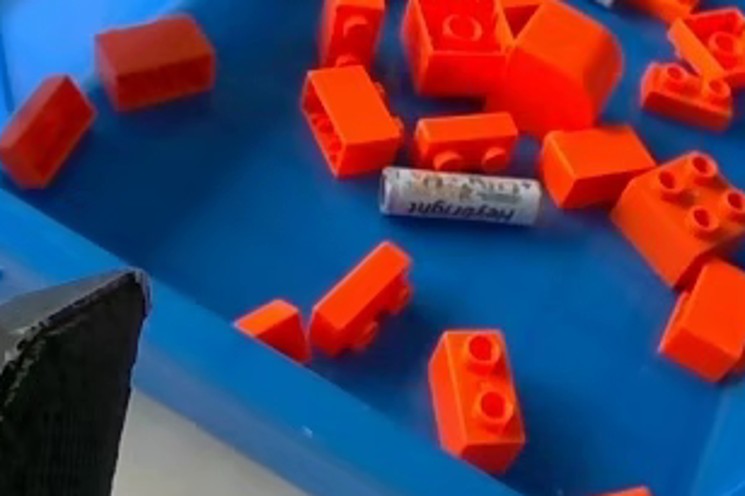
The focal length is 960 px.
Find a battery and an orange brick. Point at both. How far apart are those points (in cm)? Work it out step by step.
Battery: pixel (407, 192), depth ≈ 25.8 cm
Orange brick: pixel (591, 165), depth ≈ 27.7 cm
Offset across the image ≈ 5.4 cm
Depth offset = 27.7 − 25.8 = 1.9 cm
Total distance = √(offset across the image² + depth offset²) = √(5.4² + 1.9²) = 5.7 cm
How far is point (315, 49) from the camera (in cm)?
29.9
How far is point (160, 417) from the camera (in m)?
0.217
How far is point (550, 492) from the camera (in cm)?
22.6
